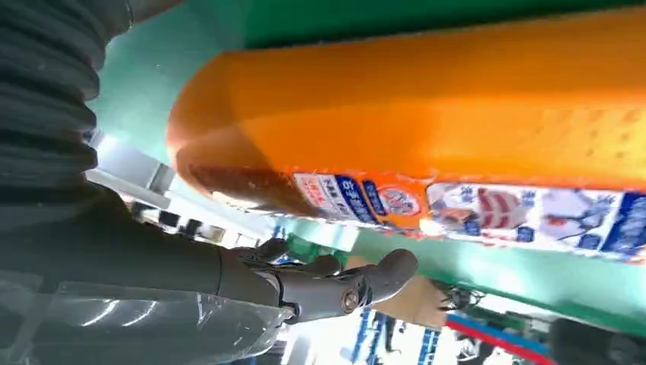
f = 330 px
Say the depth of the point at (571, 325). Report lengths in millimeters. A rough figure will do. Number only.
729

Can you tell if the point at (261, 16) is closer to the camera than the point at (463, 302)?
Yes.

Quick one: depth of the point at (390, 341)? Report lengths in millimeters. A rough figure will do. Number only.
3664

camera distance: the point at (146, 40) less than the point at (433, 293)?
Yes.

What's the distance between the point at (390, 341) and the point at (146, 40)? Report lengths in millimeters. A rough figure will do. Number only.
4024

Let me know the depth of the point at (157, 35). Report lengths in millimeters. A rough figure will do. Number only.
174

